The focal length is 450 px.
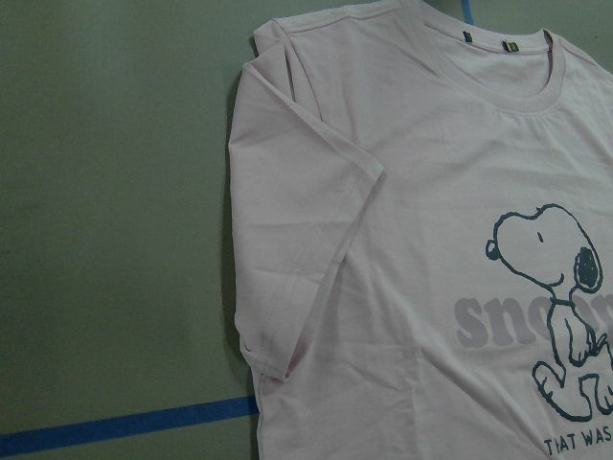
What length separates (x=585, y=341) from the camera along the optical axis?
34.8 cm

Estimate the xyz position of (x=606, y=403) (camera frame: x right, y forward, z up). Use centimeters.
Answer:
(22.7, 33.6, -13.0)

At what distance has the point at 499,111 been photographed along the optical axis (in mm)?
399

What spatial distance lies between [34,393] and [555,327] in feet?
1.144

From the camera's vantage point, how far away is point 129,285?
0.248 meters

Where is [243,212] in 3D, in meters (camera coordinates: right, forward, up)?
(-0.040, 0.283, 0.013)

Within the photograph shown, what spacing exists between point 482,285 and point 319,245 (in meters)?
0.132

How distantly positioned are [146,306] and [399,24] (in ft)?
1.026

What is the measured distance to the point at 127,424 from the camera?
8.94 inches

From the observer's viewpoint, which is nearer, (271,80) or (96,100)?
(96,100)

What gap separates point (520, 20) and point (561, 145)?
143mm

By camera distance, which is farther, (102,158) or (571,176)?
(571,176)

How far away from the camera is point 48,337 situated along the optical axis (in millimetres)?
227

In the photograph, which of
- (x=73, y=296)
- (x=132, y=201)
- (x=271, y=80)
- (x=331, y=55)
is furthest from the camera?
(x=331, y=55)

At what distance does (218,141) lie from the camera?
0.295m

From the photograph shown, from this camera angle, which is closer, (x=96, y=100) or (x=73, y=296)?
(x=73, y=296)

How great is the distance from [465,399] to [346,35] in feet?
0.949

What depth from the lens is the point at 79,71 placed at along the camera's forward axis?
27.6 centimetres

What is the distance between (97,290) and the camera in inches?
9.51

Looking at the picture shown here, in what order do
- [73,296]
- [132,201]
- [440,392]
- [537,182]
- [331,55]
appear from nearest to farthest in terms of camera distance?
[73,296] < [132,201] < [440,392] < [331,55] < [537,182]

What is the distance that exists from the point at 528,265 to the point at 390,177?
0.134 m

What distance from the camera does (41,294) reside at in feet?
0.760

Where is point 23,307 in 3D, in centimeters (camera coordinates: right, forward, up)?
(-14.5, 22.7, -3.8)
